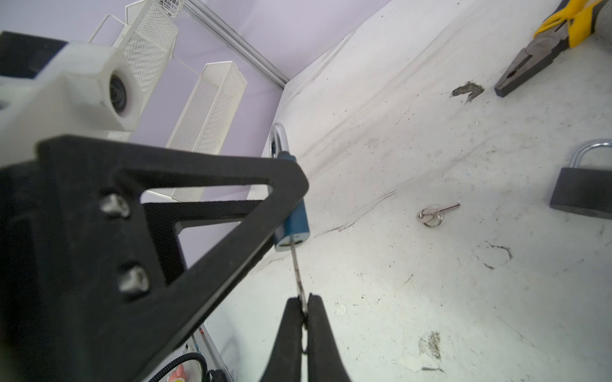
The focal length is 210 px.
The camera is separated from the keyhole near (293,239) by 3.6 inches.
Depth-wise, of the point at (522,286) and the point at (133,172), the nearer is the point at (133,172).
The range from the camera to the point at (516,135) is 7.6 inches.
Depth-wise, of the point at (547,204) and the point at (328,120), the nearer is the point at (547,204).
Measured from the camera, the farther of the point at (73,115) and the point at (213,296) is the point at (73,115).
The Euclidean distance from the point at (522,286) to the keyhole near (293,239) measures 7.2 inches.
